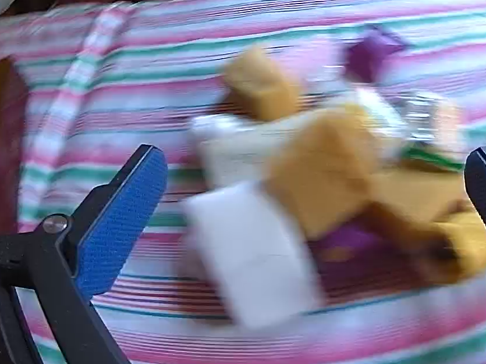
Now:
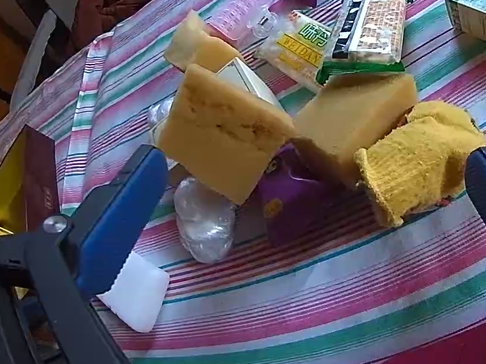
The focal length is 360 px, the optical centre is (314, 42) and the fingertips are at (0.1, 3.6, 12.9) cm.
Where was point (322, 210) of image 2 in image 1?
[375, 263]
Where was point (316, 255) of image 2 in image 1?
[353, 300]
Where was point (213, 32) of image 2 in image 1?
[278, 72]
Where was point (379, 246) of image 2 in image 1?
[411, 302]
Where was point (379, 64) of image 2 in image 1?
[443, 159]
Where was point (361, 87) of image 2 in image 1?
[430, 174]
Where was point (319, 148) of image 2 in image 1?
[394, 213]
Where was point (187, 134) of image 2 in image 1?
[300, 170]
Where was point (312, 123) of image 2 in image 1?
[386, 191]
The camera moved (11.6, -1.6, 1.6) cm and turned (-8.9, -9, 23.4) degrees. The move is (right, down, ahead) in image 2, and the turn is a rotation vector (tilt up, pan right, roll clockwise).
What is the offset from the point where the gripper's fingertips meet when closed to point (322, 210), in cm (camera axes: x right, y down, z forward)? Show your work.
Same point in image 1: (375, 263)
Lens distortion: too large to triangulate
Depth ≈ 19.6 cm
Right of the camera ≈ 0.5 cm
Down from the camera ≈ 9.9 cm
From the fingertips = (right, down, depth) - fingertips = (0.5, 9.9, 19.6) - (0.1, 3.6, 12.9) = (0.4, 6.3, 6.7) cm
Would the fingertips close on that exact spot? no
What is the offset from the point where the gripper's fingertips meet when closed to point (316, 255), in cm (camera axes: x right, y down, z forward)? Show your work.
Same point in image 1: (353, 300)
Lens distortion: too large to triangulate
Depth ≈ 19.1 cm
Right of the camera ≈ 0.1 cm
Down from the camera ≈ 12.9 cm
From the fingertips = (right, down, depth) - fingertips = (0.1, 12.9, 19.1) - (0.1, 3.6, 12.9) = (0.0, 9.3, 6.2) cm
Would the fingertips close on that exact spot? no
